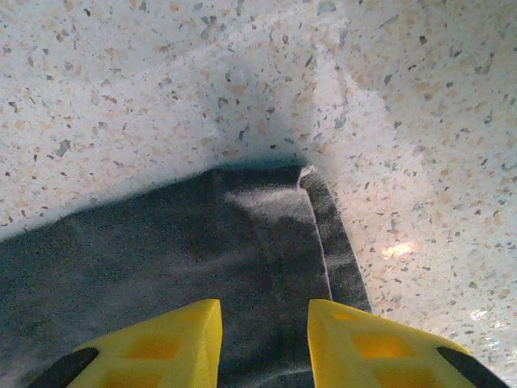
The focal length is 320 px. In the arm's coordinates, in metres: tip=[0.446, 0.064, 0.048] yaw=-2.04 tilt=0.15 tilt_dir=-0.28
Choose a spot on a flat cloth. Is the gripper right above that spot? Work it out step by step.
Flat cloth: pixel (162, 243)
Where the gripper would land: (266, 262)
Gap right in the picture: about -0.039 m
Gap up in the picture: about 0.009 m
Picture right, in the arm's axes = (cos(yaw), sin(yaw)) = (cos(-2.04), sin(-2.04)) = (-0.452, -0.892)
Picture up, in the arm's axes = (-sin(yaw), cos(yaw)) = (0.892, -0.452)
Move = gap right * picture right + gap up * picture up = -0.039 * (-0.452, -0.892) + 0.009 * (0.892, -0.452) = (0.026, 0.031) m
New position = tip + move = (0.446, 0.064) + (0.026, 0.031) = (0.472, 0.095) m
Distance to move = sqrt(0.026^2 + 0.031^2) = 0.040 m
Lined up (within 0.02 m)? 0.040 >= 0.02, so no
